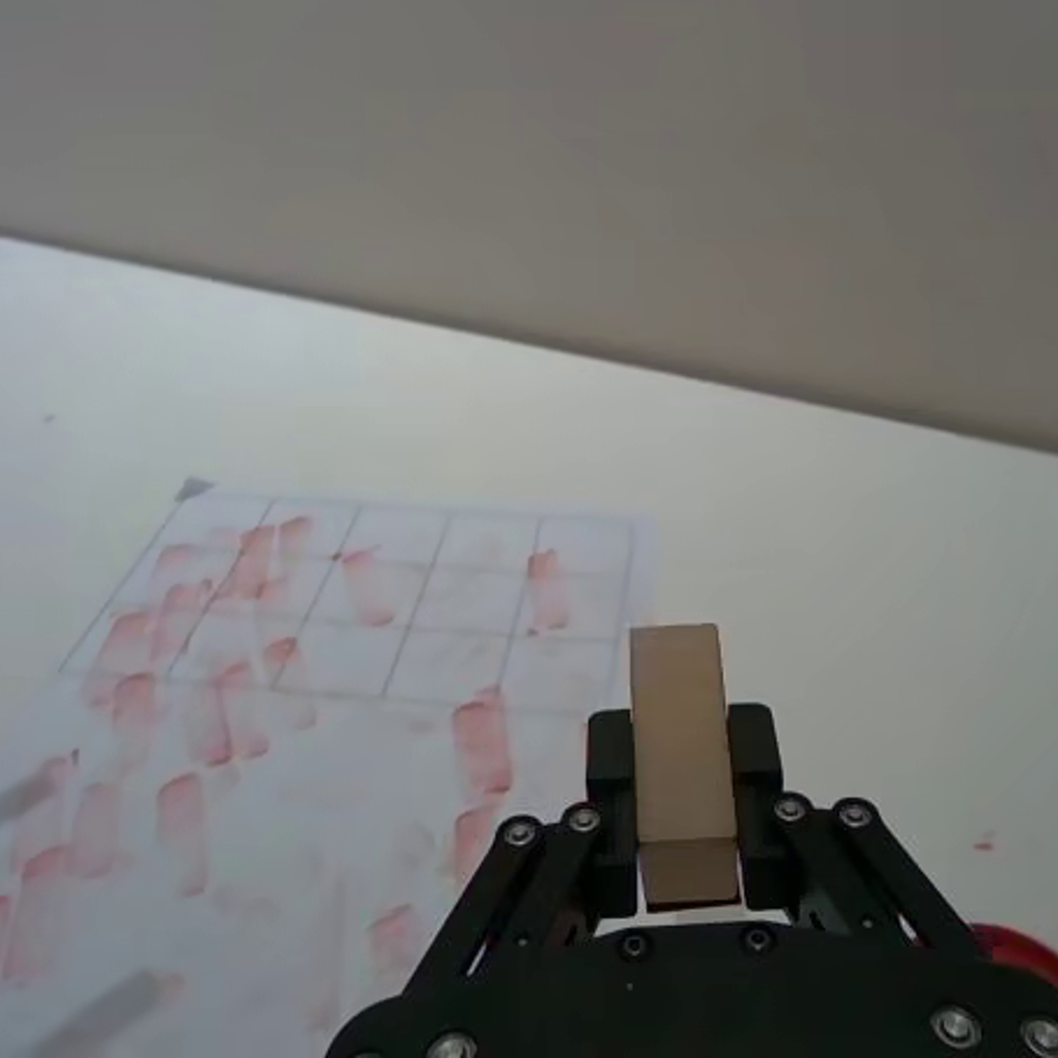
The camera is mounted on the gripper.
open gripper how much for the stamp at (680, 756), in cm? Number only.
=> 1.7
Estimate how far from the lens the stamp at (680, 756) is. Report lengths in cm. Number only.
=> 16.4
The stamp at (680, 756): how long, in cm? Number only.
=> 5.0
